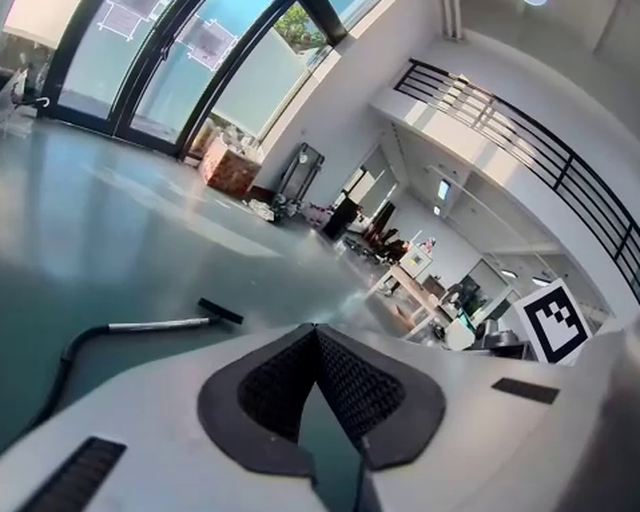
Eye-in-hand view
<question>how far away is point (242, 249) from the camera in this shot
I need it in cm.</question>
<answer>Somewhere near 169.9 centimeters.</answer>
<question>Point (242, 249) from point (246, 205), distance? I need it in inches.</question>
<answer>Around 39.5 inches, point to point.</answer>
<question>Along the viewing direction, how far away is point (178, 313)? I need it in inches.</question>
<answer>I'd estimate 34.9 inches.</answer>
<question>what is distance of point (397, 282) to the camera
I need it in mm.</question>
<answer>About 4519 millimeters.</answer>
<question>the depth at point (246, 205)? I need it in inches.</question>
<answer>Roughly 96.7 inches.</answer>
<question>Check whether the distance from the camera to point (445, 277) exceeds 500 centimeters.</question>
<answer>yes</answer>
